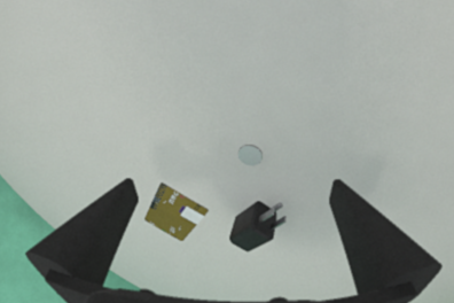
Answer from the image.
Prompt: how much further forward from the jaw tips to the coin at [250, 155]
Response: Approximately 5.9cm.

Prompt: Looking at this frame, should the TCP go left to align with the charger at [255, 226]?
Response: No.

Prompt: Relative to the gripper's current aim, how far over and up or down is the card at [174, 212]?
Response: Left: 6.8cm, down: 10.2cm.

Prompt: For alignment with the point at [453, 175], what lateral step should the arm take?
Response: Right: 18.4cm.

Prompt: Does aligning the hand with the coin at [250, 155] involve moving right?
Response: Yes.

Prompt: How far forward along the approach axis does the point at [453, 175] sit relative to the gripper's fingertips?
Response: Approximately 2.8cm.

